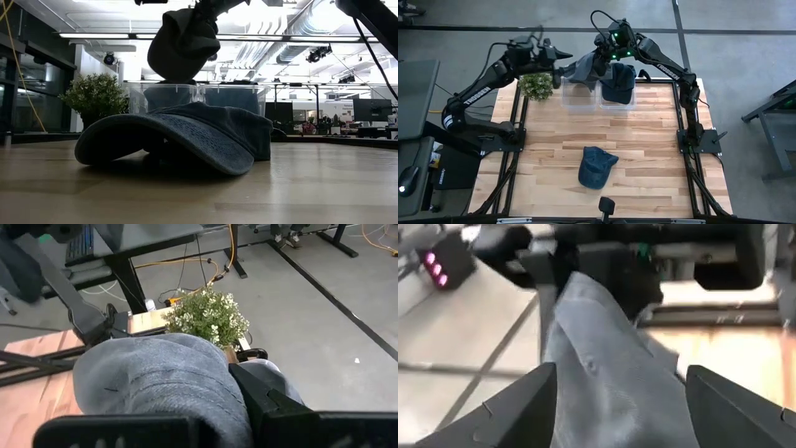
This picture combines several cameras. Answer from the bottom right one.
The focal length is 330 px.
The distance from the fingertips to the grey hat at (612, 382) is 0.037 m.
